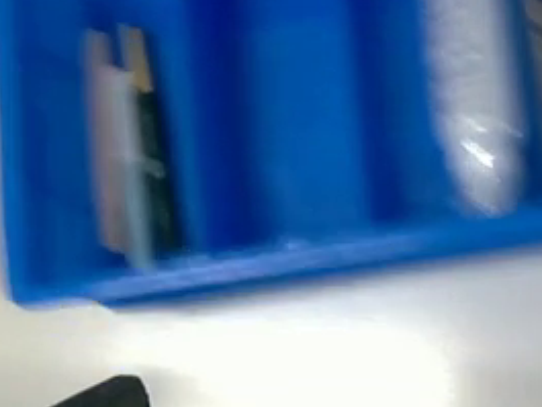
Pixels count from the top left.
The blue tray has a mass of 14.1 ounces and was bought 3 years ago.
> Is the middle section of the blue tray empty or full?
Empty
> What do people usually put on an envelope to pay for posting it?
A postage stamp
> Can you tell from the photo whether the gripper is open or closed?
No, too little is visible
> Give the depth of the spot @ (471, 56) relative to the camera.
It's 37.9cm away.
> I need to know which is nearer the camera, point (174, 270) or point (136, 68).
Point (174, 270), by the look of it.
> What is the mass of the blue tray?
The blue tray has a mass of 14.1 ounces.
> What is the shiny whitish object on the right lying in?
The blue tray
